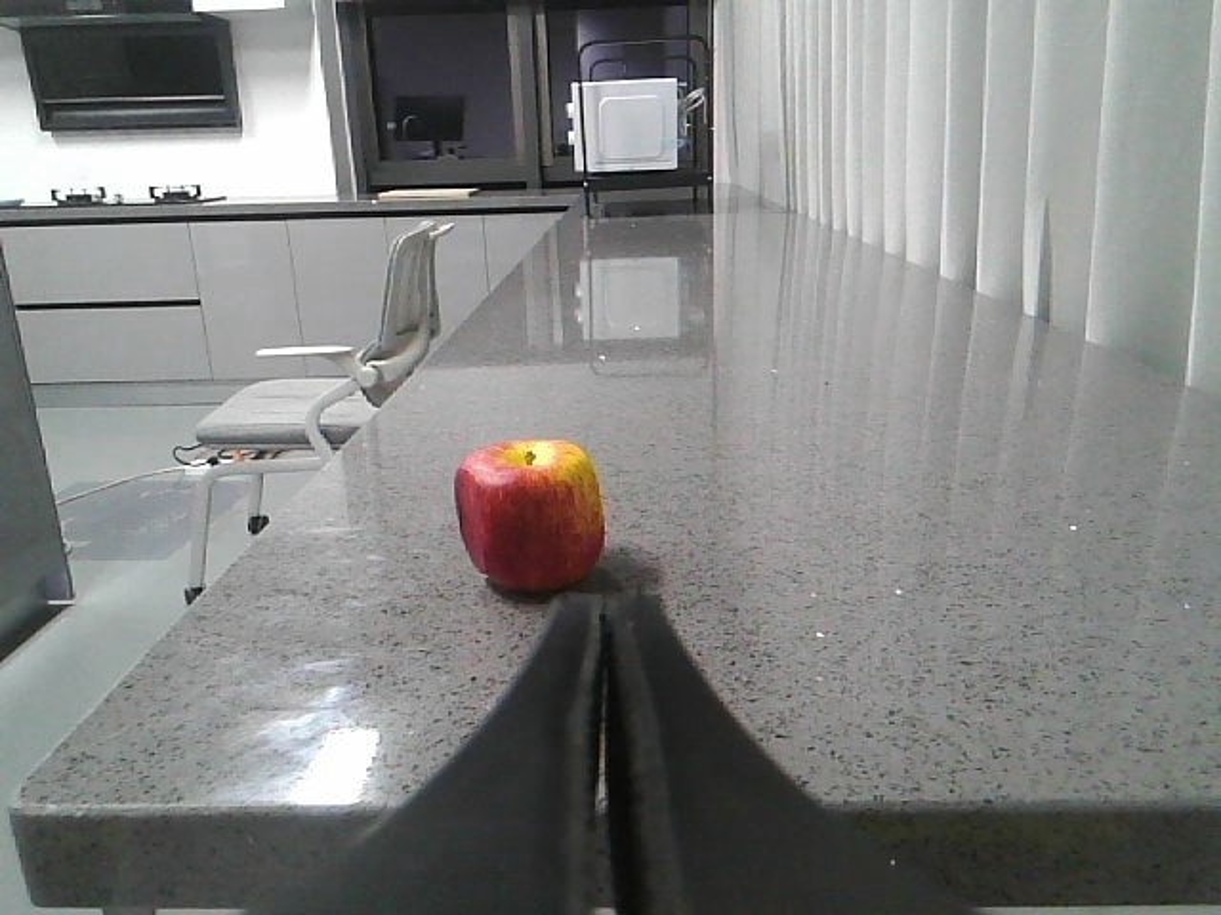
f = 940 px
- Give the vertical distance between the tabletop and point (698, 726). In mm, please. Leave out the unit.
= 152
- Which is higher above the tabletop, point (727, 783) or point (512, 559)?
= point (727, 783)
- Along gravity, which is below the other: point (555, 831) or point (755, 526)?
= point (755, 526)
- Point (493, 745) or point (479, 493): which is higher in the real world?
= point (493, 745)
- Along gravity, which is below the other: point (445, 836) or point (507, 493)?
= point (507, 493)
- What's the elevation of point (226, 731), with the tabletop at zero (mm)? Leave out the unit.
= 0
